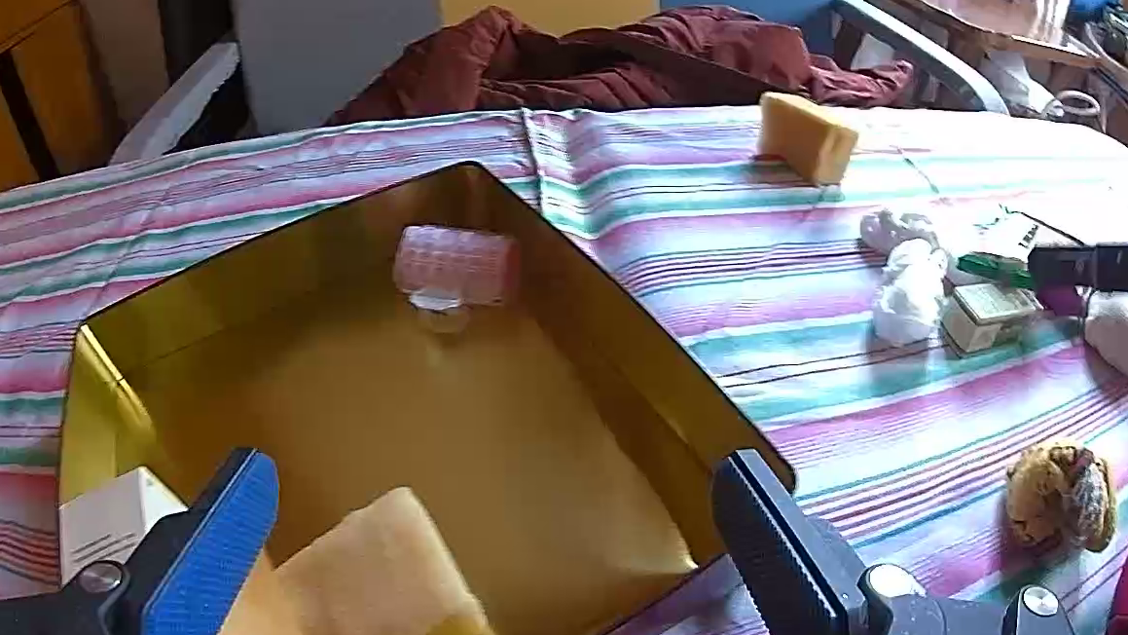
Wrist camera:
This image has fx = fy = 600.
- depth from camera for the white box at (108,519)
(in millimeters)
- The white box at (108,519) sits about 195 mm away.
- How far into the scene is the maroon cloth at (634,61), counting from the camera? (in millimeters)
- I'd estimate 622 mm.
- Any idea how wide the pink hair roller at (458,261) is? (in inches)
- My estimate is 1.7 in.
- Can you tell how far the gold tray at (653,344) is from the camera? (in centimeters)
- The depth is 25.8 cm.
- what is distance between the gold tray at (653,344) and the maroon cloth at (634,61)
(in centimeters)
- The distance is about 46.4 cm.
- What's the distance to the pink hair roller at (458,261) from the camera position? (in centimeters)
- I'd say 33.1 cm.
